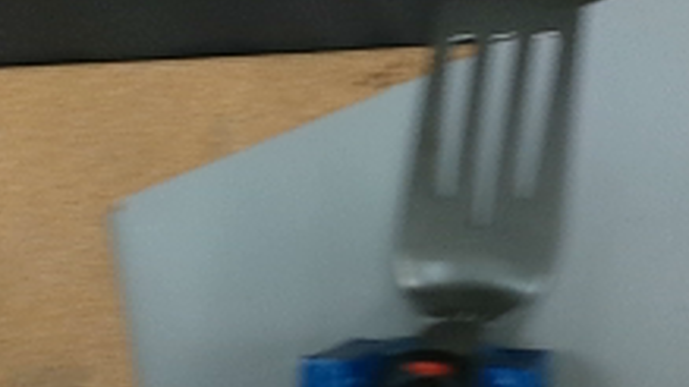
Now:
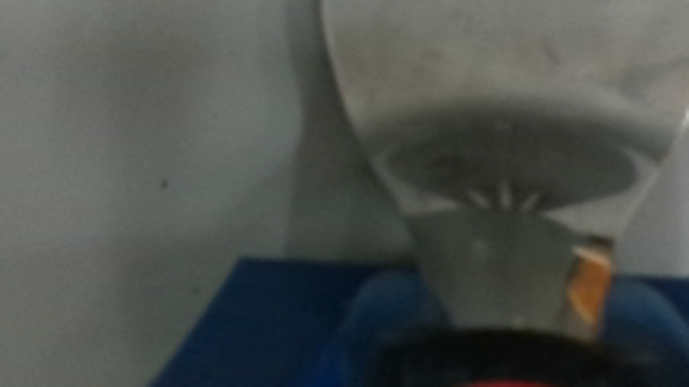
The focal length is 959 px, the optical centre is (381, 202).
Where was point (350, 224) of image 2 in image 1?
[403, 333]
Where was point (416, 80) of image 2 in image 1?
[431, 272]
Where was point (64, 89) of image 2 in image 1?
[292, 275]
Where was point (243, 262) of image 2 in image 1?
[354, 338]
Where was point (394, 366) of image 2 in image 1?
[395, 360]
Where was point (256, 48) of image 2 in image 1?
[369, 260]
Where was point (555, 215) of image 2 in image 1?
[478, 326]
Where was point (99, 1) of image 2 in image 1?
[308, 240]
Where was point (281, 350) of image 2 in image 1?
[358, 352]
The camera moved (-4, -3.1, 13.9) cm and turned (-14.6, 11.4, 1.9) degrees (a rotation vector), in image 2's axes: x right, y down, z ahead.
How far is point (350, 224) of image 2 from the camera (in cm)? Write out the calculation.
Same point in image 1: (403, 333)
Lens distortion: small
With the camera's turn undone = (403, 333) rotated by (14.6, -11.4, -1.9) degrees = (210, 89)
Disparity in x = 210 - 350 = -140 px
Pixels from centre = 210 - 381 = -171 px
Depth = (focal length * move right - pixels from centre * move ahead) / disparity = (959 * (-4) - (-171) * 13.9) / (-140) = (-3836 - (-2376.9)) / (-140) = -1459.1 / (-140) = 10.4 cm
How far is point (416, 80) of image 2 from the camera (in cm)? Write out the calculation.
Same point in image 1: (431, 272)
Lens distortion: small
With the camera's turn undone = (431, 272) rotated by (14.6, -11.4, -1.9) degrees = (236, 26)
Disparity in x = 236 - 416 = -180 px
Pixels from centre = 236 - 381 = -145 px
Depth = (focal length * move right - pixels from centre * move ahead) / disparity = (959 * (-4) - (-145) * 13.9) / (-180) = (-3836 - (-2015.5)) / (-180) = -1820.5 / (-180) = 10.1 cm
